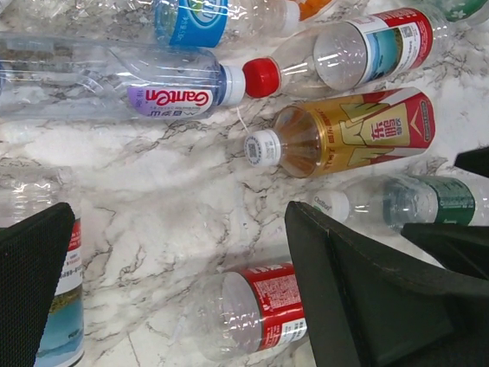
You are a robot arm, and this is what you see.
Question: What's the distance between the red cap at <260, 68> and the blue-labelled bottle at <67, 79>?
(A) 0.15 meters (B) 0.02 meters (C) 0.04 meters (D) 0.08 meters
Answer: A

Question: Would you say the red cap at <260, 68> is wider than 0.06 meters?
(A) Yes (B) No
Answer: B

